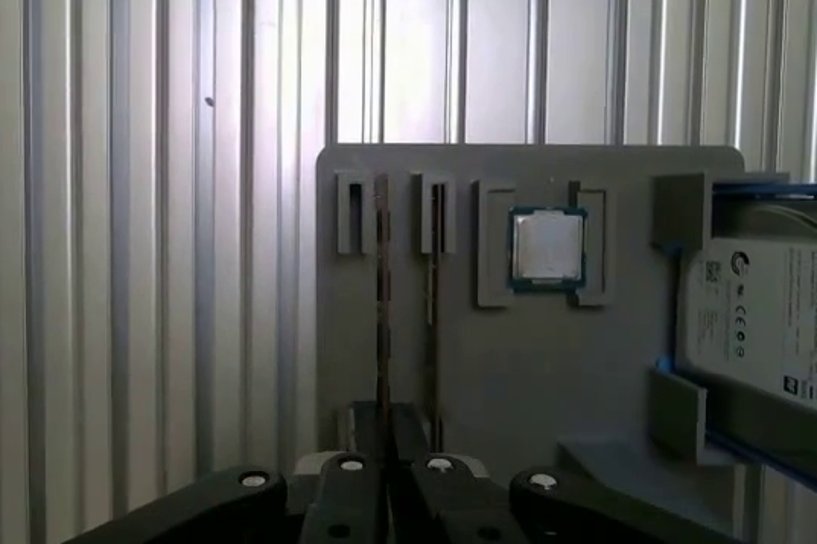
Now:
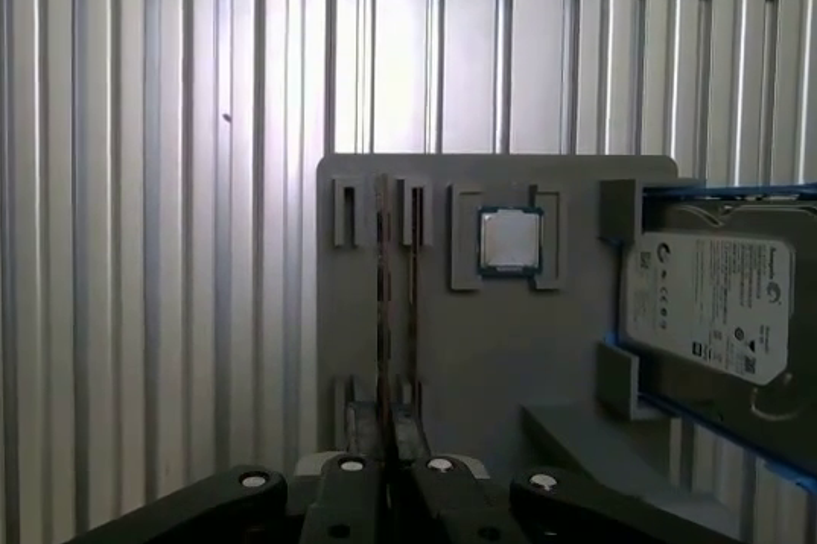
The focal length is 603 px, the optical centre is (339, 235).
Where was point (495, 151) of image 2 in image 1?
[527, 141]
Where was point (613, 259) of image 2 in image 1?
[669, 270]
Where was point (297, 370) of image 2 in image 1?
[292, 400]
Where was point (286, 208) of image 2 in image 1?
[280, 208]
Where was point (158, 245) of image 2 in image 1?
[127, 252]
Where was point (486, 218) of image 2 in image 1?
[519, 220]
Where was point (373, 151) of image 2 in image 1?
[383, 141]
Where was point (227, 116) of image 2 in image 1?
[209, 99]
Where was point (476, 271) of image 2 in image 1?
[508, 284]
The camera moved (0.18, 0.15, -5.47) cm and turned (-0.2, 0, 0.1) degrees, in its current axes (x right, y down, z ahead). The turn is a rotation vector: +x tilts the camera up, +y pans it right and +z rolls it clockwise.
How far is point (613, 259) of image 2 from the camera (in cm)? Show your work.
In image 1: (669, 270)
Lens distortion: small
Without the rotation = (669, 270) rotated by (0.2, 0, -0.1) degrees = (669, 267)
Disparity in x = 669 - 613 = 56 px
Pixels from centre = 669 - 339 = 330 px
Depth = (focal length * move right - pixels from centre * move ahead) / disparity = (603 * 0.18 - 330 * (-5.47)) / 56 = (108.54 - (-1805.1)) / 56 = 1913.64 / 56 = 34.2 cm
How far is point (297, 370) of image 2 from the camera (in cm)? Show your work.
In image 1: (292, 400)
Lens distortion: small
Without the rotation = (292, 400) rotated by (0.2, 0, -0.1) degrees = (292, 398)
Disparity in y = 398 - 370 = 28 px
Pixels from centre = 398 - 235 = 163 px
Depth = (focal length * move down - pixels from centre * move ahead) / disparity = (603 * 0.15 - 163 * (-5.47)) / 28 = (90.45 - (-891.61)) / 28 = 982.06 / 28 = 35.1 cm
